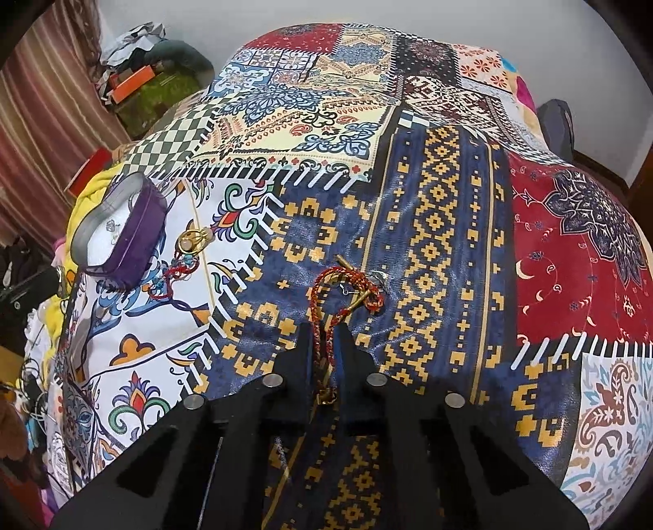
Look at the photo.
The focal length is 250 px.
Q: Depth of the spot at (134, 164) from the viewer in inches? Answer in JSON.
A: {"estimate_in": 8.8}
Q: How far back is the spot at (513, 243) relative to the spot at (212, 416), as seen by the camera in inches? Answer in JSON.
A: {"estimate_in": 2.1}
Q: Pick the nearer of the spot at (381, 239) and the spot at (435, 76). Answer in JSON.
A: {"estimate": "spot at (381, 239)"}
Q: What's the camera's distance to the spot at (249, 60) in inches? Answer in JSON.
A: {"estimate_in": 16.4}
